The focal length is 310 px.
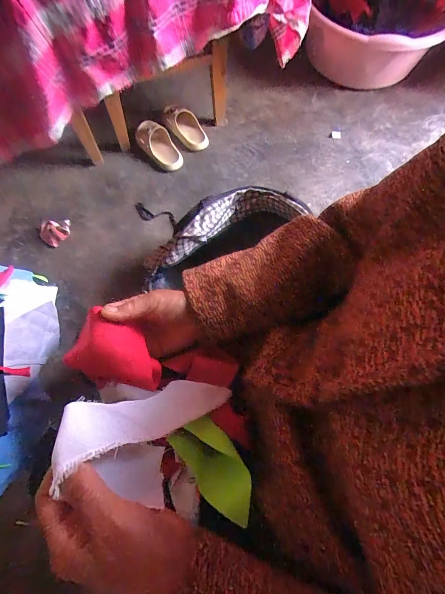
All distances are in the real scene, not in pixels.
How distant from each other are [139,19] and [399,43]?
84.9cm

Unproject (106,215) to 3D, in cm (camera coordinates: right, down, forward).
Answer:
(-36.5, -25.7, 98.4)

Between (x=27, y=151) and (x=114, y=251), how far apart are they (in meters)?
0.370

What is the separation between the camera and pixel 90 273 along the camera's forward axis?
914 mm

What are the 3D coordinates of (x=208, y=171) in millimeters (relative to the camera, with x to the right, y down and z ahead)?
(-46, -415, 1040)

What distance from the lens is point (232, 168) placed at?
1.062 metres

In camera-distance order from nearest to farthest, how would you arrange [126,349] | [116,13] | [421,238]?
[421,238], [126,349], [116,13]

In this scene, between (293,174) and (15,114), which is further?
(293,174)

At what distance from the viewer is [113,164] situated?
1036 mm

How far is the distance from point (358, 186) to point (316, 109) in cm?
36.7

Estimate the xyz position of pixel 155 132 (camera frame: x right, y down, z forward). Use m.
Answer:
(-0.218, -0.534, 1.020)

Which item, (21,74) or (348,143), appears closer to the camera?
(21,74)

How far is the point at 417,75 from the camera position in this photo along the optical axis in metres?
1.183

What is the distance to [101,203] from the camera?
99.1 centimetres

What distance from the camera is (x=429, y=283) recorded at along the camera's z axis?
186 mm

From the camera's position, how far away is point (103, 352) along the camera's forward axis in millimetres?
325

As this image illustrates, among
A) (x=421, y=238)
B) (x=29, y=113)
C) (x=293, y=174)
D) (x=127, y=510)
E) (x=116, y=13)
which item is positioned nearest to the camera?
(x=127, y=510)

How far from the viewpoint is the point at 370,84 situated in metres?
1.161

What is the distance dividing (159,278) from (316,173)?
2.137 ft

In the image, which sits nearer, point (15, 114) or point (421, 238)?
point (421, 238)

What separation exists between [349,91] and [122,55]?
915 mm

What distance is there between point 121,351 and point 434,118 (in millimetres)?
1388

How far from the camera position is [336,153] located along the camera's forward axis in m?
1.080
